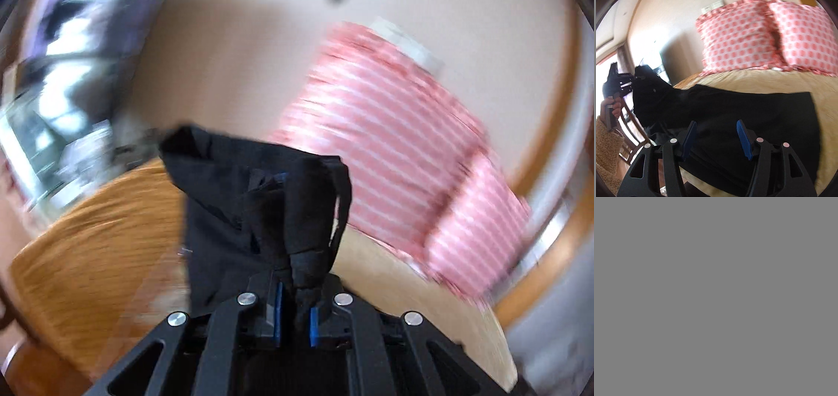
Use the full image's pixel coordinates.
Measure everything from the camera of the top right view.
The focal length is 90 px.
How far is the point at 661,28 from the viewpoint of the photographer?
71.1 cm

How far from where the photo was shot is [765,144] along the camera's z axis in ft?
0.21

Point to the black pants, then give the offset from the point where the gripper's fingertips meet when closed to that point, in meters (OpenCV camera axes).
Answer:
(747, 109), offset (0.063, -0.014, 0.059)

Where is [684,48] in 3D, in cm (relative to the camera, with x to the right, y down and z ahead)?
(-30.1, -47.0, 73.7)

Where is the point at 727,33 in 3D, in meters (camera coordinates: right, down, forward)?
(0.056, -0.348, 0.410)

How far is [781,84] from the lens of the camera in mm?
233

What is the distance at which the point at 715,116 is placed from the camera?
0.20 m

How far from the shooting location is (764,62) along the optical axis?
36.9 centimetres

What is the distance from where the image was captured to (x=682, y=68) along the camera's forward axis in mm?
897

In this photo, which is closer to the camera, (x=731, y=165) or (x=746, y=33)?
(x=731, y=165)

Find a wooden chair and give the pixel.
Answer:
(630,136)

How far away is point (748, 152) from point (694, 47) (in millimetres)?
803

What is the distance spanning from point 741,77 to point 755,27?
276 mm

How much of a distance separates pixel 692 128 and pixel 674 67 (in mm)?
1037

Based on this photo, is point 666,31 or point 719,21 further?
point 666,31

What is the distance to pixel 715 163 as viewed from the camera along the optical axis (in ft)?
0.36

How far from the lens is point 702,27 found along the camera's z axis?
20.15 inches

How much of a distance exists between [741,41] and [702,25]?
329 mm

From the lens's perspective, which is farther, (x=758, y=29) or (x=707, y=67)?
(x=707, y=67)
